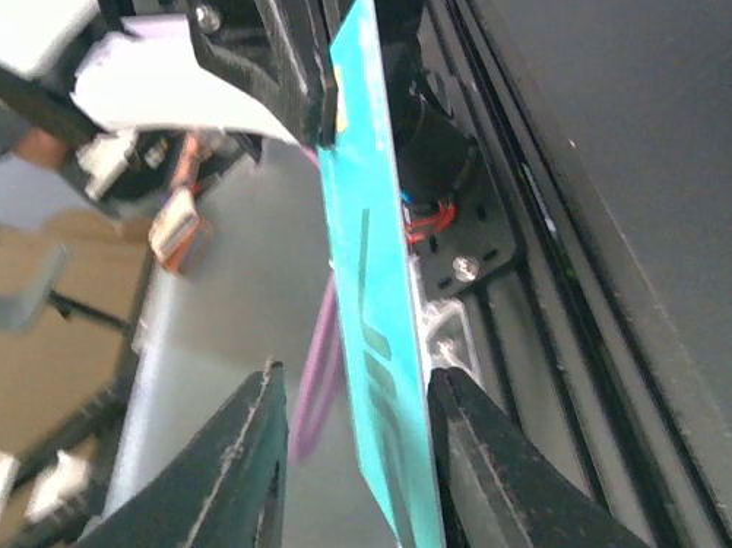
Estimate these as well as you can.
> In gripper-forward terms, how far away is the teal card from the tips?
1.9cm.
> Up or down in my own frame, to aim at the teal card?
Up, in its own frame.
